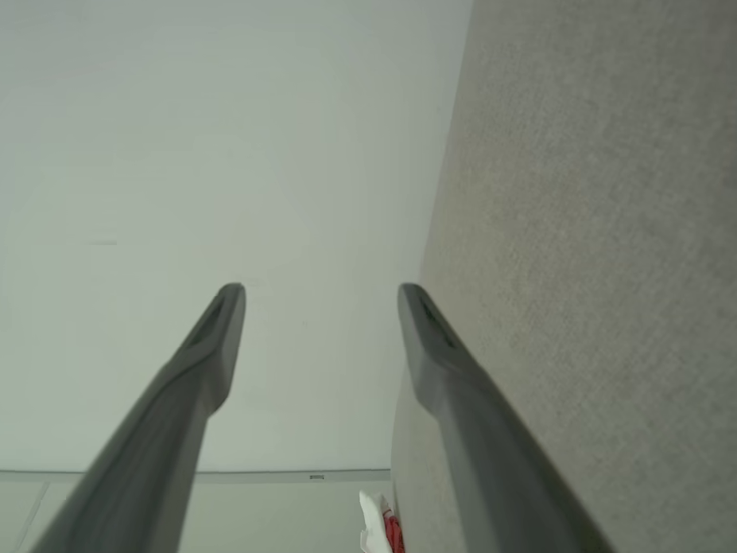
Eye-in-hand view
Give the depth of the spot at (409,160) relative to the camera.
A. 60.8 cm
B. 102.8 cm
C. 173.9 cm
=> A. 60.8 cm
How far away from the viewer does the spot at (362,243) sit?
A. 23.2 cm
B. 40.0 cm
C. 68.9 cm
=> C. 68.9 cm
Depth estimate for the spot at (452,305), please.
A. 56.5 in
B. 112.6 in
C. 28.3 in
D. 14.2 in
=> D. 14.2 in
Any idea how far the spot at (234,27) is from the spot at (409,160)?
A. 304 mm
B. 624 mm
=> A. 304 mm
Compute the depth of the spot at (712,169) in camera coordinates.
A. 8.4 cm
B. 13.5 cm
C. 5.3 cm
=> B. 13.5 cm
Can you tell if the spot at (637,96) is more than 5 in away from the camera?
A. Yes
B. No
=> A. Yes
